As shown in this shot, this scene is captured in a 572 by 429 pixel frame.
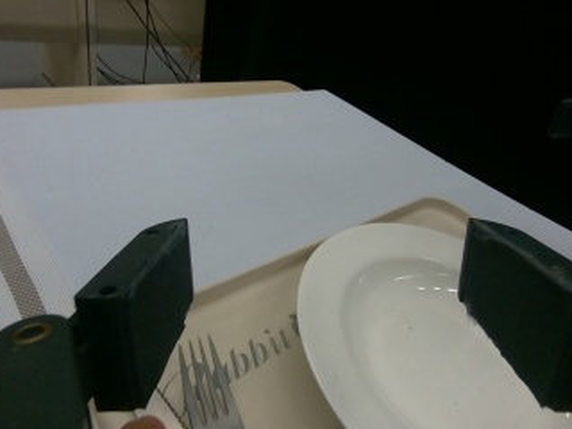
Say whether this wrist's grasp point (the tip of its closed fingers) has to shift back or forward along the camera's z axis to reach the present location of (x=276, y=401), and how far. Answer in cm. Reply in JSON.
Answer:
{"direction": "forward", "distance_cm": 9.5}

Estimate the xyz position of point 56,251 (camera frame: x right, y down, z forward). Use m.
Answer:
(-0.152, 0.024, 0.260)

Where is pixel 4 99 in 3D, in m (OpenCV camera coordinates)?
(-0.296, -0.122, 0.413)

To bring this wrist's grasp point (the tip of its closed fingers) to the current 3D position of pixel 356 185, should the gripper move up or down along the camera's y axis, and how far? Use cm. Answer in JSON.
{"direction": "up", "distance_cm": 4.0}

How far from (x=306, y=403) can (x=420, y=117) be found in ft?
3.111

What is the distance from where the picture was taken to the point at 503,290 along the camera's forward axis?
0.271 feet

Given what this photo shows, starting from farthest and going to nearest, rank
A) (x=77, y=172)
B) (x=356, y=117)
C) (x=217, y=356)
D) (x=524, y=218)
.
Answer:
1. (x=356, y=117)
2. (x=524, y=218)
3. (x=77, y=172)
4. (x=217, y=356)

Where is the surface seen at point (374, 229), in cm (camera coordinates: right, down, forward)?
(6.9, 1.2, 29.9)

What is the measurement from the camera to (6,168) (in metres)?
0.312

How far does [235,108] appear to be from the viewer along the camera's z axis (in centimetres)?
52.0

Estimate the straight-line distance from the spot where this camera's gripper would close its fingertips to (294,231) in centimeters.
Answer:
22.3

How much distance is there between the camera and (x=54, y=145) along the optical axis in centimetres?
35.3

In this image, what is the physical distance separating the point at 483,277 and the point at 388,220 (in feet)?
0.941

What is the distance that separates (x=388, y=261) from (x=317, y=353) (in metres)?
0.113

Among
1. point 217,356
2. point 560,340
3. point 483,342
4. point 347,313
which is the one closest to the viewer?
point 560,340

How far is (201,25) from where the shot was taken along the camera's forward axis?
164.2 centimetres

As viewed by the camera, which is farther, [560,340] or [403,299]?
[403,299]

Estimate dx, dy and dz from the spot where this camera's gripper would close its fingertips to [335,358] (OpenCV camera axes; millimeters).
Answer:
(13, 67, 86)

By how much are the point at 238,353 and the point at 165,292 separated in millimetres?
159

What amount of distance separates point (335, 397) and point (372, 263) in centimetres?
11.9

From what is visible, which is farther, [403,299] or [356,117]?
[356,117]

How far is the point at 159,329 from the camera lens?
3.11 inches

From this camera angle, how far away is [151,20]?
1520mm

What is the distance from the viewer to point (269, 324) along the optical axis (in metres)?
0.247

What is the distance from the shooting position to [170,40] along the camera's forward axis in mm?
1615

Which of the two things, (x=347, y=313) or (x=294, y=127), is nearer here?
(x=347, y=313)

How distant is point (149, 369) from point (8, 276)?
0.703ft
